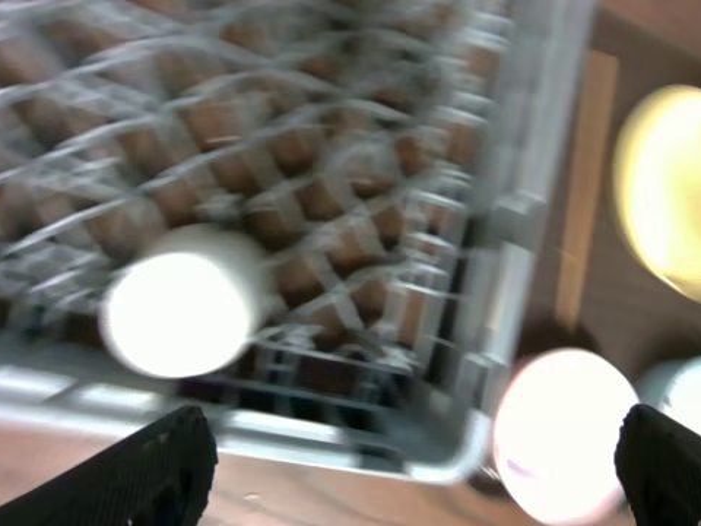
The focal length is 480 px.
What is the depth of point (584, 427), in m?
0.375
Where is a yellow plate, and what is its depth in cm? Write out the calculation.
Location: (700, 199)
Edges: (699, 89), (699, 301)
Apparent size = 301 - 89 = 212 px
Physical size ≈ 19.2 cm
Depth = focal length · physical size / apparent size = 480 · 19.2 / 212 = 43.5 cm
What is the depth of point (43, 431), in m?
0.276
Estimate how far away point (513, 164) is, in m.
0.295
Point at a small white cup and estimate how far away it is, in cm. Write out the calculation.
Location: (187, 304)
Edges: (142, 257), (240, 355)
Apparent size = √((240 - 142)² + (355 - 257)²) = 139 px
Physical size ≈ 6.0 cm
Depth = focal length · physical size / apparent size = 480 · 6.0 / 139 = 20.7 cm
